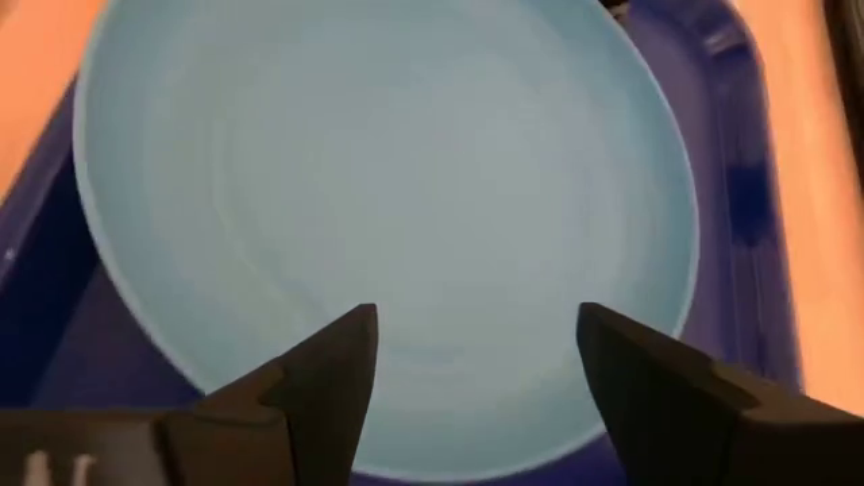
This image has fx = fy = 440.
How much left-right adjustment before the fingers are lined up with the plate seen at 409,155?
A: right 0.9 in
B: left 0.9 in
B
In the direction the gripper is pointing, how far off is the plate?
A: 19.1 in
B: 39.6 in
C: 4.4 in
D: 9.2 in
C
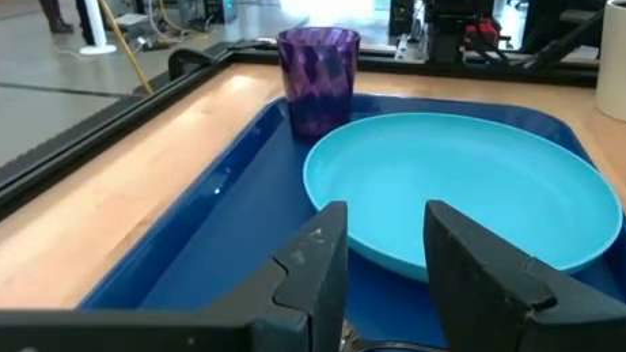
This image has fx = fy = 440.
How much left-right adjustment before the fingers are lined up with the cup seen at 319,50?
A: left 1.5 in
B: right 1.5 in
A
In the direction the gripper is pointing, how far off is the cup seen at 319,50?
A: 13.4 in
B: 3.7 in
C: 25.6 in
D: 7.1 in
A
